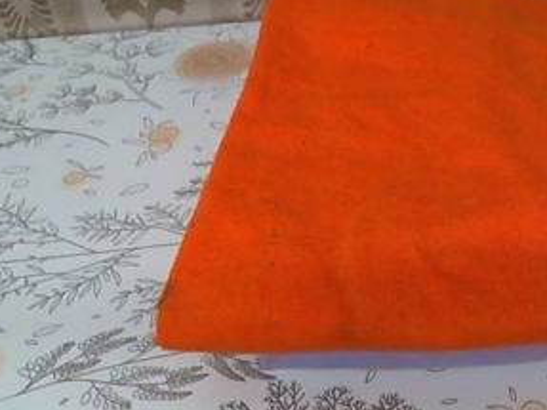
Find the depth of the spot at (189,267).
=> 21.9 centimeters
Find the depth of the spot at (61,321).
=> 25.8 centimeters
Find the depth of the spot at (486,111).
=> 25.2 centimeters
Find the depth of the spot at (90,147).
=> 33.9 centimeters
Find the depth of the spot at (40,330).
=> 25.6 centimeters
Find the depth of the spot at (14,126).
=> 36.2 centimeters
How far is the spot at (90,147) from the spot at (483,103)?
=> 17.3 centimeters
